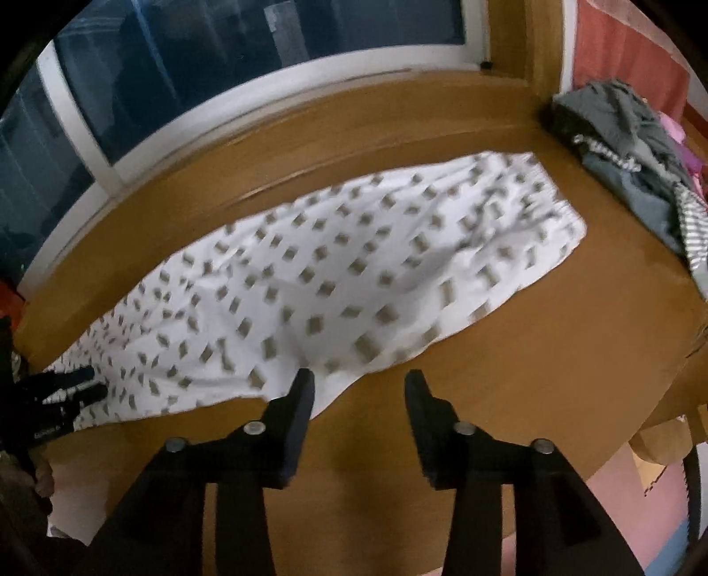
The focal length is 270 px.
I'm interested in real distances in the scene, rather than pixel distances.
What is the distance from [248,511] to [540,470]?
3.16 inches

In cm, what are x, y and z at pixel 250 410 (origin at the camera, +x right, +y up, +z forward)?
(-8.3, -8.5, 19.2)

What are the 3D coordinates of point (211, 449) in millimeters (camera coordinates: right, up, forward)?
(-45, -45, 67)

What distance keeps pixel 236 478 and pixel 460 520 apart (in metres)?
0.060

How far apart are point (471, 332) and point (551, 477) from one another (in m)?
0.145

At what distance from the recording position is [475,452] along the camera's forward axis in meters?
0.069

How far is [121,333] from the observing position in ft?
0.731

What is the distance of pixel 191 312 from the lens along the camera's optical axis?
0.720ft

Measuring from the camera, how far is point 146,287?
9.19 inches

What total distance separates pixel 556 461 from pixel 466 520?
3.6cm

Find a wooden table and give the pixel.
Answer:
[530,354]

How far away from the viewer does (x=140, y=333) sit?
0.716ft

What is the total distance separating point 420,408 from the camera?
9.9 centimetres

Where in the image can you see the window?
(265, 58)

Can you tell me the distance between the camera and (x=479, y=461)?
65 mm

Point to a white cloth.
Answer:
(336,275)

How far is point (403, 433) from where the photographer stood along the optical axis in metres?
0.165
